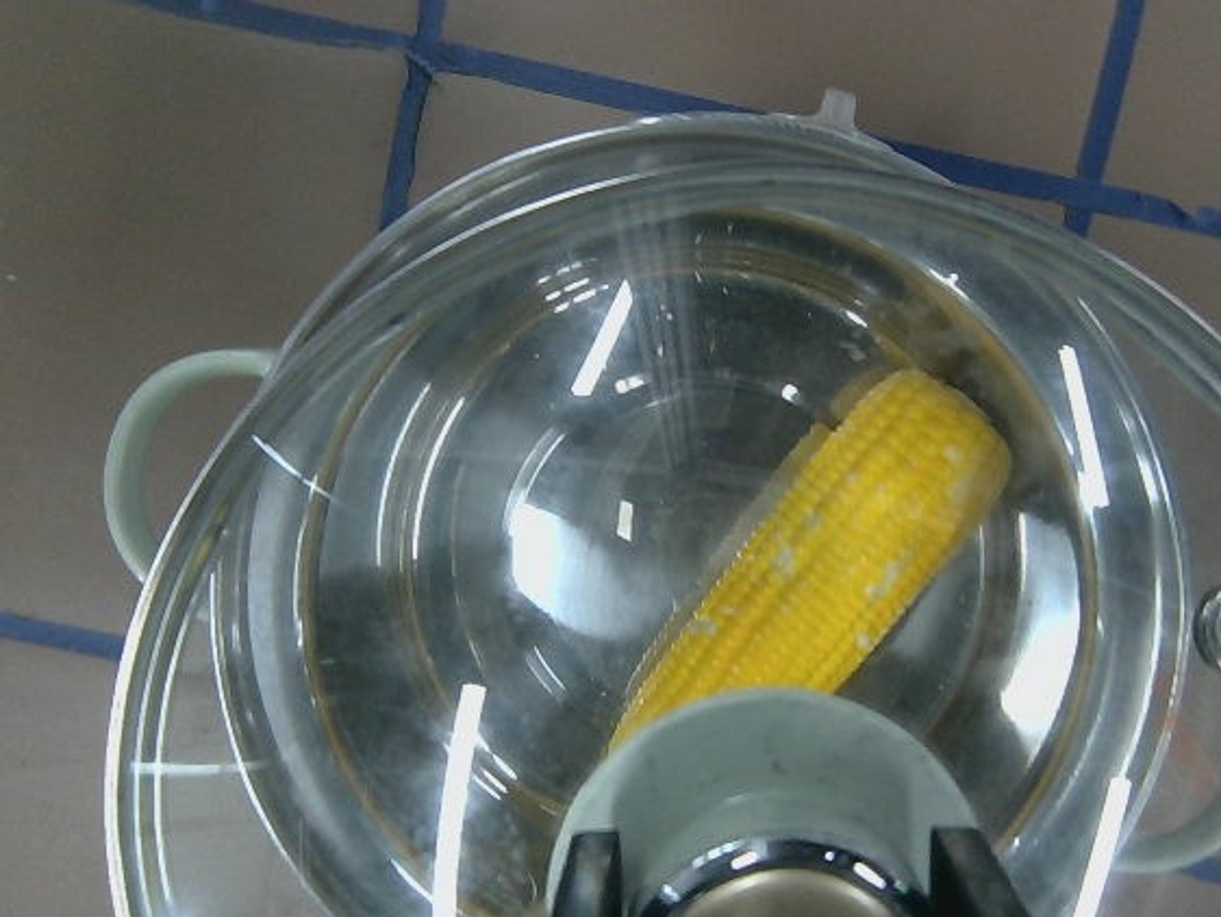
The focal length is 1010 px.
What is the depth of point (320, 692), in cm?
22.7
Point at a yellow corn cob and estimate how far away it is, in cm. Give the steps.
Position in the image: (900, 483)
Edges: (750, 538), (876, 644)
Span in the image = sqrt((876 - 750)^2 + (644 - 538)^2) = 165 px
True span ≈ 4.8 cm
Depth = focal length * true span / span in the image = 1010 * 4.8 / 165 = 29.4 cm
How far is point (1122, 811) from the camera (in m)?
0.25
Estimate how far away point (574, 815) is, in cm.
15.9
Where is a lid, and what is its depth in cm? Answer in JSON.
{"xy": [307, 761], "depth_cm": 22.5}
